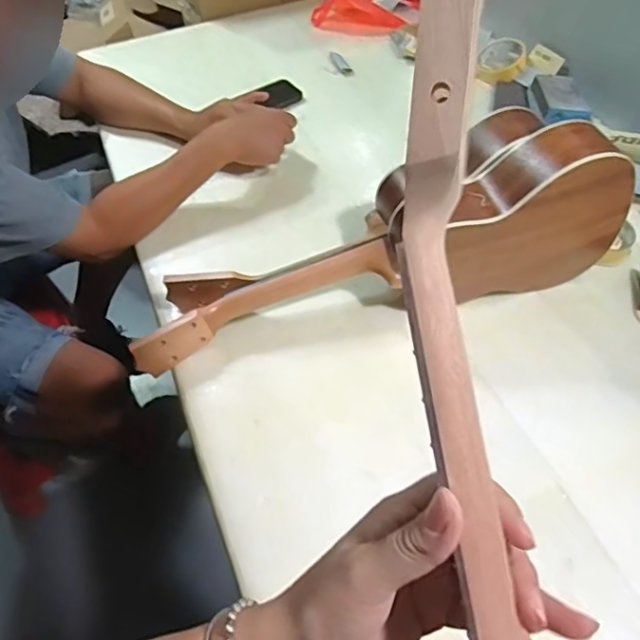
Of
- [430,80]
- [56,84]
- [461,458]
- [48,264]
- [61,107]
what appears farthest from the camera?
[61,107]

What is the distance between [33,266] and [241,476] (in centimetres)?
73.5

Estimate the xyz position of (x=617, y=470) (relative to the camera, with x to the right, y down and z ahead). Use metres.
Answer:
(0.318, 0.161, 0.603)

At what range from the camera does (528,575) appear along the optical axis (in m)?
0.238

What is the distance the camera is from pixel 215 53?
1115 mm

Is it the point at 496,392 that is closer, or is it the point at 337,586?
the point at 337,586

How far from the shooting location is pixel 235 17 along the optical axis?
1208 millimetres

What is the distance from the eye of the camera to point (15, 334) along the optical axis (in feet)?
2.967

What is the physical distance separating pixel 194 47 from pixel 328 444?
2.979 feet

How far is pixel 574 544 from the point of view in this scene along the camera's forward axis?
21.38 inches

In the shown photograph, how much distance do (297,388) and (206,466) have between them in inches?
5.04

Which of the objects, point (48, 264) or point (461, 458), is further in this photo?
point (48, 264)

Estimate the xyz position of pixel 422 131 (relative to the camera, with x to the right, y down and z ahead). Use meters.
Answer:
(0.036, -0.067, 0.202)

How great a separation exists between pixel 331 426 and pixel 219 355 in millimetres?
179

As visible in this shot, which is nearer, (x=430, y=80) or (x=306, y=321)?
(x=430, y=80)

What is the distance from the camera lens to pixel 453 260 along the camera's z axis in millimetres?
628

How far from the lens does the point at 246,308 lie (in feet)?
2.221

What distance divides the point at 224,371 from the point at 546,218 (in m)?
0.404

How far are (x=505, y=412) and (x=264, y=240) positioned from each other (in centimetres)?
39.6

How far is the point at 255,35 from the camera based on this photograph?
115.6cm

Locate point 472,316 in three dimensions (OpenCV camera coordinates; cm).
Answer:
(18.8, -0.4, 69.7)

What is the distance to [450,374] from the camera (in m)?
0.221

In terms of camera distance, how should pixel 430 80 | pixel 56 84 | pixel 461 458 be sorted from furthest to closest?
pixel 56 84 → pixel 461 458 → pixel 430 80
